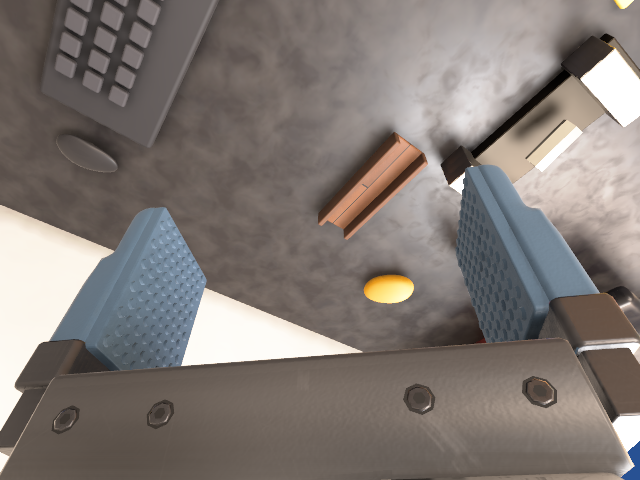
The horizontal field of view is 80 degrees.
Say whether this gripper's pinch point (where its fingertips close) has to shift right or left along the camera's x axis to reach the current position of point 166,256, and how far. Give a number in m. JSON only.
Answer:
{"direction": "left", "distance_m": 0.049}

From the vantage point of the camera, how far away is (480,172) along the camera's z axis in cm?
10.9

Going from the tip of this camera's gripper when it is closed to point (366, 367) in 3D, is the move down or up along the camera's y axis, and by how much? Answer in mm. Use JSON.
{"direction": "down", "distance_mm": 25}

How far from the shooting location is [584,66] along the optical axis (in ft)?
1.38

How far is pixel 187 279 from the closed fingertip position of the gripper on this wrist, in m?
0.05

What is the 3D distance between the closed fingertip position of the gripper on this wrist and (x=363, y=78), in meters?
0.39

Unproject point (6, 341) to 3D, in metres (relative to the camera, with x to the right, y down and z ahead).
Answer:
(-0.458, 0.148, 0.552)

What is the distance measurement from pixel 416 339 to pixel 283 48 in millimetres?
680

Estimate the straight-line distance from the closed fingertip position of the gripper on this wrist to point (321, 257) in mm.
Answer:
559

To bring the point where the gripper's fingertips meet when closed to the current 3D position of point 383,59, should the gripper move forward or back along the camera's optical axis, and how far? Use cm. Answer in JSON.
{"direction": "forward", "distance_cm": 32.1}

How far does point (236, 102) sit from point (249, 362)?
477 millimetres

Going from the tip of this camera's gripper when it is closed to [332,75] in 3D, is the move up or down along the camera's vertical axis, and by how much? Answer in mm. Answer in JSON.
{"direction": "up", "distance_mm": 200}

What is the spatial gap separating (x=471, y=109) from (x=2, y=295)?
740mm

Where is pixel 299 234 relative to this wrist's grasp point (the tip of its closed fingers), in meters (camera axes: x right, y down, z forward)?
(-0.035, -0.006, 0.519)

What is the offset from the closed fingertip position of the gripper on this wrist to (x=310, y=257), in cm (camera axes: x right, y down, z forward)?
(-1.7, 3.5, 55.8)

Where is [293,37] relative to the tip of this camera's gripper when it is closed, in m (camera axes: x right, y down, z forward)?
(-0.030, -0.231, 0.305)

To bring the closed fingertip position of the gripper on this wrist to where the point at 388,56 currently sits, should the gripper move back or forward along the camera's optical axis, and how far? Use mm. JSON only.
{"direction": "forward", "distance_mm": 319}

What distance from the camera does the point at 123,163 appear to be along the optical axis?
556mm

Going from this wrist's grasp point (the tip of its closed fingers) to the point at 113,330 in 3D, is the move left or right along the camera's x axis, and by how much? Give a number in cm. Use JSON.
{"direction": "left", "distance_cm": 5.0}

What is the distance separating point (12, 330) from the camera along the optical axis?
0.56 m
